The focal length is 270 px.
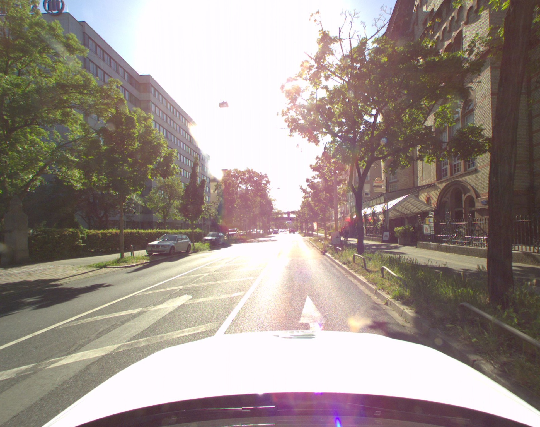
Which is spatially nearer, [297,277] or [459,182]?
[297,277]

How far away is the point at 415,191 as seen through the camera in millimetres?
23039

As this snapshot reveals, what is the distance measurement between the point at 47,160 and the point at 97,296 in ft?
39.2

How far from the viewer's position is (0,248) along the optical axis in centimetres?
1425

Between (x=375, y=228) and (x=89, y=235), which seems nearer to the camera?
(x=89, y=235)

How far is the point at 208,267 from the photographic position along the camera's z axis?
11563 millimetres

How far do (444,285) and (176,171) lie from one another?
15.6m

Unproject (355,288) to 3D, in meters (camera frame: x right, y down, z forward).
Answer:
(2.24, 1.91, 6.76)

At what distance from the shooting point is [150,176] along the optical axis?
16279mm

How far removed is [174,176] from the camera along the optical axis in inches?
679

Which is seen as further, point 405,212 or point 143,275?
point 405,212

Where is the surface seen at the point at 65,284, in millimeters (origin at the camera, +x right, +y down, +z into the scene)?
(-6675, 2331, 9343)

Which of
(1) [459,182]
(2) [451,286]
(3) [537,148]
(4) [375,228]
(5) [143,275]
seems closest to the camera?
(2) [451,286]

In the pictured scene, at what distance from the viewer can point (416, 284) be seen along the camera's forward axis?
16.2ft

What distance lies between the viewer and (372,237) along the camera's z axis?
23.2 m

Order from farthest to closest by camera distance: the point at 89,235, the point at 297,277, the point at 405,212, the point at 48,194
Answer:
1. the point at 48,194
2. the point at 405,212
3. the point at 89,235
4. the point at 297,277

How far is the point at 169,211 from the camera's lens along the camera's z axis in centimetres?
4341

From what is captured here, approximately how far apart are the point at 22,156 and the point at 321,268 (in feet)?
54.1

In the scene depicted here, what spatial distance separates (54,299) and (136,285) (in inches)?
73.4

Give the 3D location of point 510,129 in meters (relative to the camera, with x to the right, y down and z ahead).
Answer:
(3.41, -1.16, 3.63)

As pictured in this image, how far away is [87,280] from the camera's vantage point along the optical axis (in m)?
9.96

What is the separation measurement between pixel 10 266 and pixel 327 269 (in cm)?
1415

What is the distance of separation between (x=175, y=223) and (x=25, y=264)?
60.2 metres
